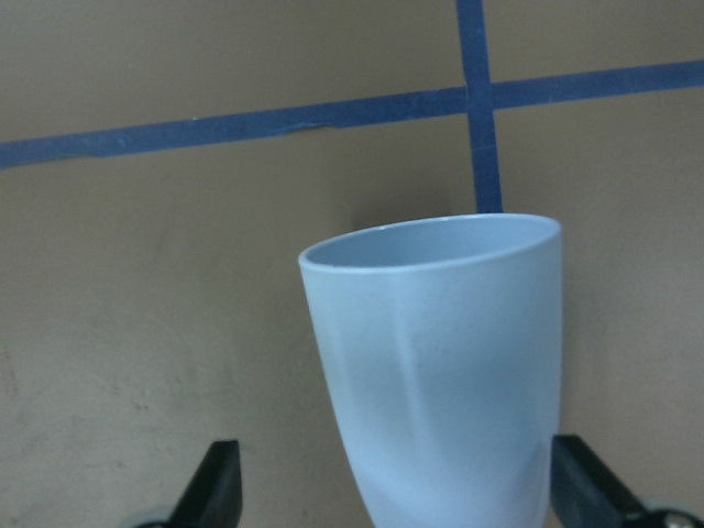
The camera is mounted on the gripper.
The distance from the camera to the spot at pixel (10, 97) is 187 mm.
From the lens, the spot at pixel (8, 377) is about 199 mm away.
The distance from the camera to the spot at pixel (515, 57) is 190 mm.
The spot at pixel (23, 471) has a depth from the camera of 203 mm.
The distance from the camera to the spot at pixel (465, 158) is 194 mm.
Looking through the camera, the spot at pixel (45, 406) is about 200 mm away.
